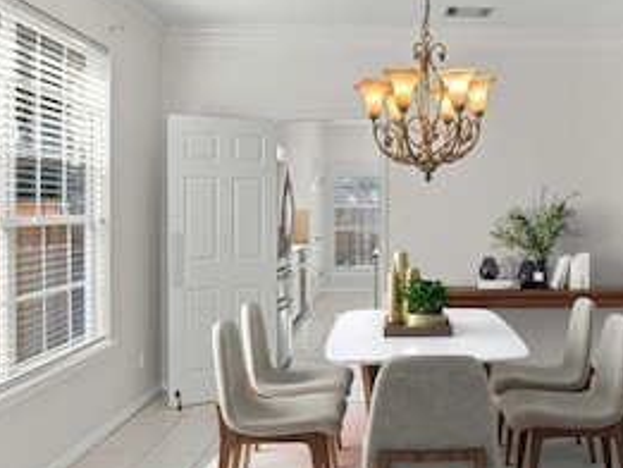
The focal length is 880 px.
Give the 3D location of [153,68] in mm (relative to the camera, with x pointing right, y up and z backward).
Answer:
(-1047, 1133, -6206)

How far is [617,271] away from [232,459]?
3.43 m

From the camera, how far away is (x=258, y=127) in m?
6.15

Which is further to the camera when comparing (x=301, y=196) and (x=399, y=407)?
(x=301, y=196)

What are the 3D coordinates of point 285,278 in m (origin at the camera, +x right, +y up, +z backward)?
(-0.22, -0.40, -8.12)

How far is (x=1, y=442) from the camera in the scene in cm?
390

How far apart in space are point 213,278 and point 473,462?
3.37 metres

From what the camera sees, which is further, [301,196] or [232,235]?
[301,196]

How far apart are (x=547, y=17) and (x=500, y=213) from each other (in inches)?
56.0

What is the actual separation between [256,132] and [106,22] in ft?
4.33

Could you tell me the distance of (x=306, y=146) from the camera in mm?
11273

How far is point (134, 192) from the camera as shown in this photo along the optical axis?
228 inches

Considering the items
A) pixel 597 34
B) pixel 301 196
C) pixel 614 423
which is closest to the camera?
pixel 614 423

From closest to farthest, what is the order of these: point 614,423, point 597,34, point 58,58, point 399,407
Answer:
point 399,407 → point 614,423 → point 58,58 → point 597,34

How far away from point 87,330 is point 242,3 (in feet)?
7.04

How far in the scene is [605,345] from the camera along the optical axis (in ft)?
12.4

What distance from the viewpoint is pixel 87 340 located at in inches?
199

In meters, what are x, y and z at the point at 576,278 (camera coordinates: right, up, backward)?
(1.76, -0.30, -5.69)

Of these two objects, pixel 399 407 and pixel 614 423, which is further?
pixel 614 423

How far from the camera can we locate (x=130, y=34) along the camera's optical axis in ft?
18.5

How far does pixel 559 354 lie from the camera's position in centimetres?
609

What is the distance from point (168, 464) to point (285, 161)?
483 cm

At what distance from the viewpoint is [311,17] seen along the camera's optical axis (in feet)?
19.3
